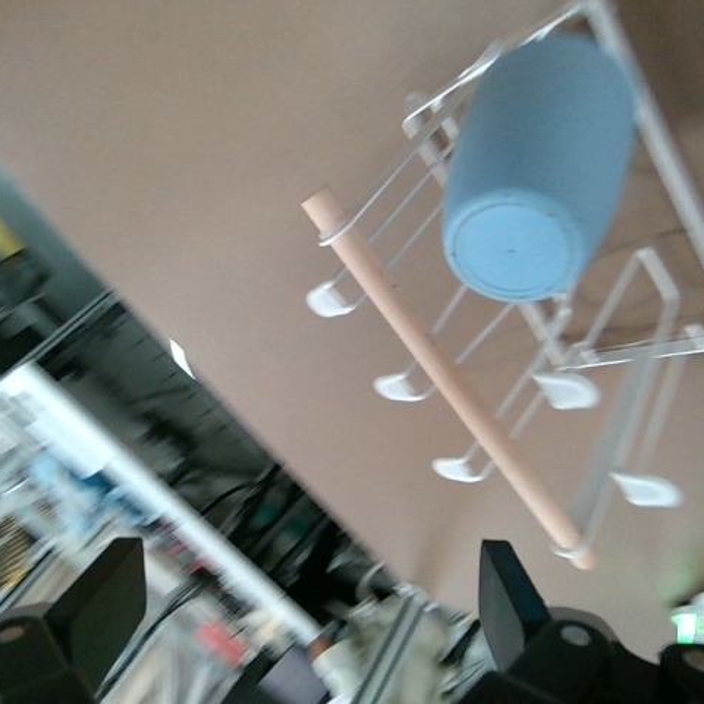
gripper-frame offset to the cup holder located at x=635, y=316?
Move the gripper 8 inches right, 3 inches up and 9 inches forward.
